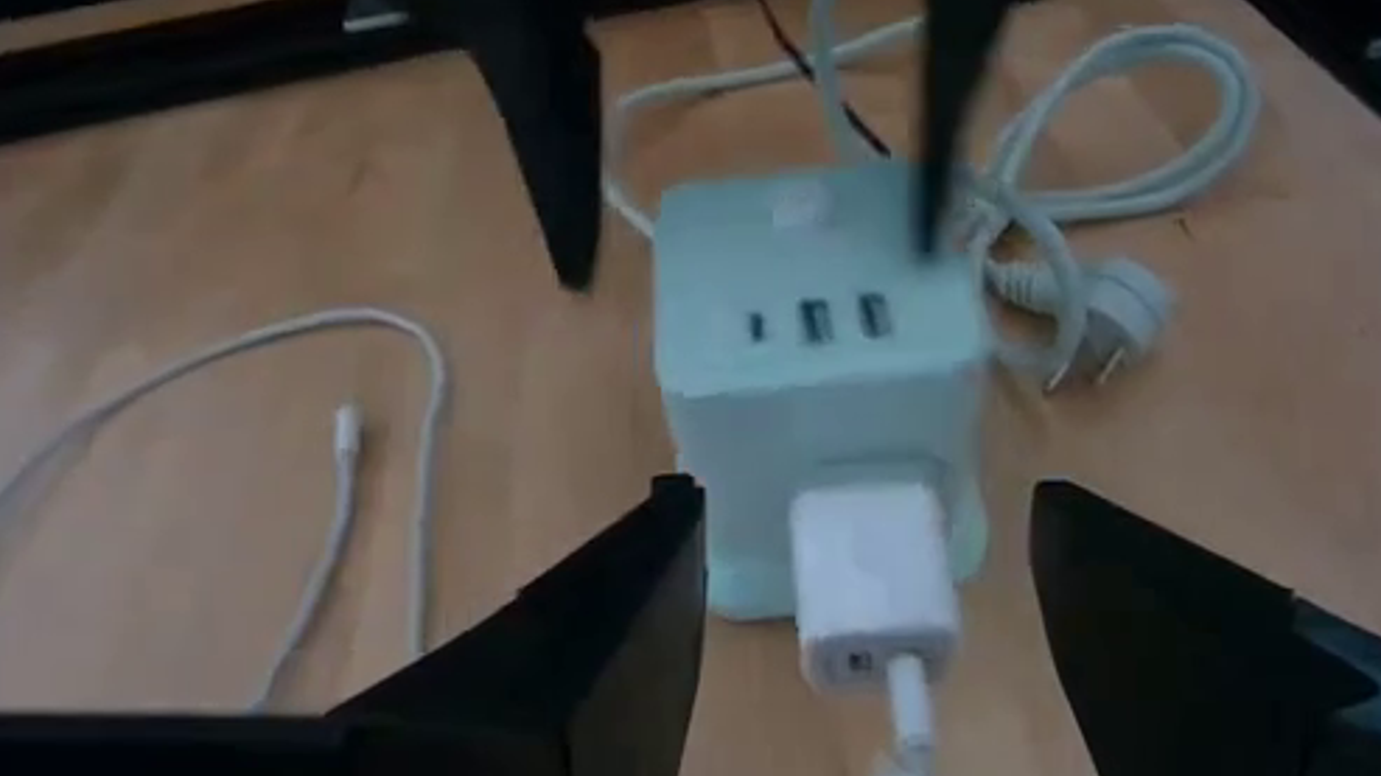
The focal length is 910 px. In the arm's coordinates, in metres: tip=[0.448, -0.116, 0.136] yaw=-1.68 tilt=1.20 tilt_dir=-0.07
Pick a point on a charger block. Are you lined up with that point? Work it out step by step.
Charger block: at (819, 329)
Going straight down, the gripper lands: below the picture
Gap right in the picture ≈ -0.006 m
Gap up in the picture ≈ 0.072 m
Picture right, in the arm's axes = (cos(yaw), sin(yaw)) = (cos(-1.68), sin(-1.68)) = (-0.109, -0.994)
Picture up, in the arm's axes = (-sin(yaw), cos(yaw)) = (0.994, -0.109)
Move = gap right × picture right + gap up × picture up = -0.006 × (-0.109, -0.994) + 0.072 × (0.994, -0.109) = (0.072, -0.002) m
New position = tip + move = (0.448, -0.116) + (0.072, -0.002) = (0.520, -0.118) m
Length of the move = √(0.072² + (-0.002)²) = 0.072 m
Lined up (within 0.02 m)? 0.072 ≥ 0.02, so no
